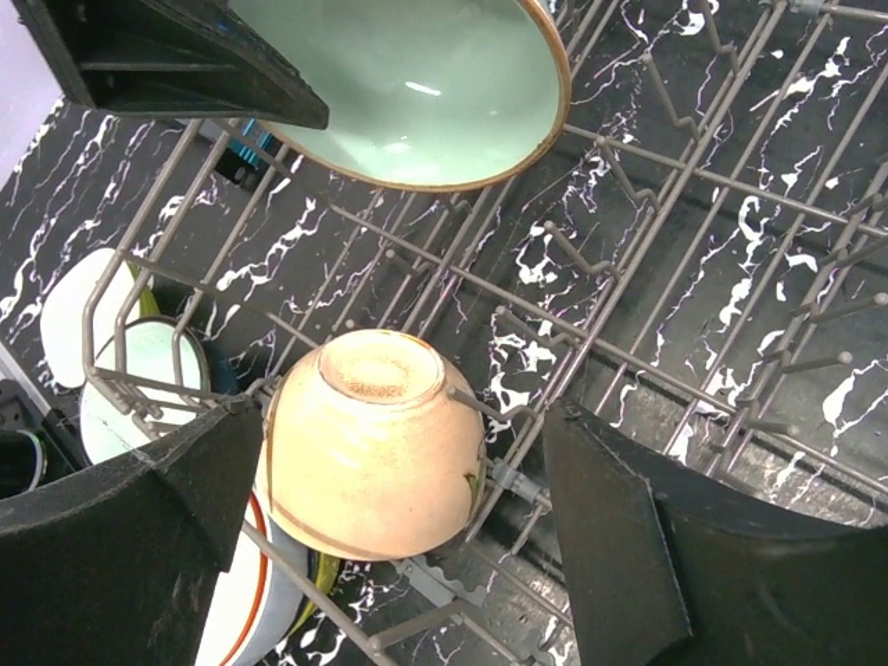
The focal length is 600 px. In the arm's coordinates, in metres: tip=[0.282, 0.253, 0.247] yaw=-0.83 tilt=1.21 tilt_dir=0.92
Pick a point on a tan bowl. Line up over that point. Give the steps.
Tan bowl: at (369, 468)
Spot straight below the gripper: (574, 473)
Offset right in the image ≈ -0.059 m
Offset up in the image ≈ -0.005 m
Image right, in the arm's axes = (cos(yaw), sin(yaw)) = (cos(-0.83), sin(-0.83)) = (0.675, -0.738)
Image up, in the arm's axes = (-sin(yaw), cos(yaw)) = (0.738, 0.675)
Move = offset right × image right + offset up × image up = -0.059 × (0.675, -0.738) + (-0.005) × (0.738, 0.675) = (-0.044, 0.040) m
New position = tip + move = (0.282, 0.253) + (-0.044, 0.040) = (0.238, 0.293) m
Length of the move = √((-0.044)² + 0.040²) = 0.059 m
Lined up to begin with (within 0.02 m)? 0.059 ≥ 0.02, so no
